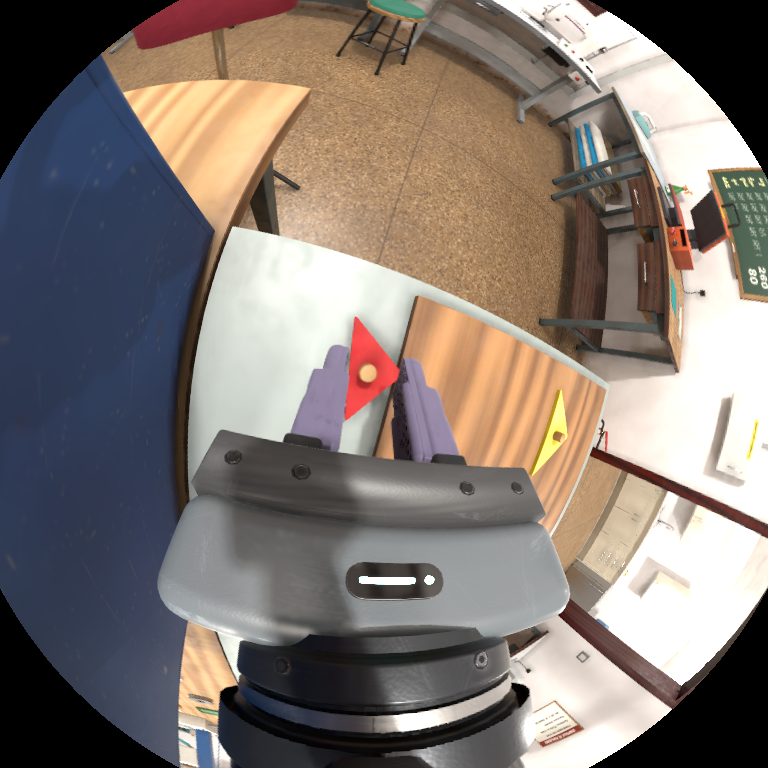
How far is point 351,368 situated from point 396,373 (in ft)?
0.111

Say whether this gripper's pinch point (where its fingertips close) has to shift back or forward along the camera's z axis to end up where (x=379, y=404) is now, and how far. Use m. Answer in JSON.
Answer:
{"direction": "forward", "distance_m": 0.058}

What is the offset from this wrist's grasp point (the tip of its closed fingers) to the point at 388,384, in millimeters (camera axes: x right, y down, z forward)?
(11, 7, 44)

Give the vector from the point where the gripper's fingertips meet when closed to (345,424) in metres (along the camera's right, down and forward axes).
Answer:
(-0.023, 0.039, 0.051)

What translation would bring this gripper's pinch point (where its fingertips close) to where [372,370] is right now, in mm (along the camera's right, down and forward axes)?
(-1, -2, 26)

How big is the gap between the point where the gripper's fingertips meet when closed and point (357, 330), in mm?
48

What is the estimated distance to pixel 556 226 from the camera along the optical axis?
131.9cm

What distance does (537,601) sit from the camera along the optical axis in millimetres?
37

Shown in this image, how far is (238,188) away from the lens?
154 millimetres

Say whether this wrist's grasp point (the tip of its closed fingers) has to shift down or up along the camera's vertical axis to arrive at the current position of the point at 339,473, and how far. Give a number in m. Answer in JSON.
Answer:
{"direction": "down", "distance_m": 0.028}

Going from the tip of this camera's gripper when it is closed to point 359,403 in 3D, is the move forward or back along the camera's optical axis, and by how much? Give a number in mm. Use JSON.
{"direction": "forward", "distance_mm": 43}

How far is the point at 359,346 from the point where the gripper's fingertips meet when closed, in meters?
0.043

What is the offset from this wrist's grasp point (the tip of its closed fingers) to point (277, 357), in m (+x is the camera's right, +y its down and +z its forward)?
(-0.070, -0.012, 0.025)

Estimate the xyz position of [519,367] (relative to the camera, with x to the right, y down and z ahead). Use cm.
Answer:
(14.0, -1.7, 24.6)

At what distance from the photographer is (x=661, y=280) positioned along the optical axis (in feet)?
2.047

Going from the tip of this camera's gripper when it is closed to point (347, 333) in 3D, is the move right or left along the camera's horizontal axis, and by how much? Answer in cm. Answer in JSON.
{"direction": "left", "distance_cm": 2.0}

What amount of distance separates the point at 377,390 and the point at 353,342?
0.040m

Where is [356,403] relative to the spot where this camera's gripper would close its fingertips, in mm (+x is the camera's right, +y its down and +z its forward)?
(-13, 21, 43)

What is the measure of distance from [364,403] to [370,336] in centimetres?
5.0

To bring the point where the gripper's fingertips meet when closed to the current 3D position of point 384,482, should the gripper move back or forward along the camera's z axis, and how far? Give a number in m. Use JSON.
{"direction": "back", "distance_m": 0.092}
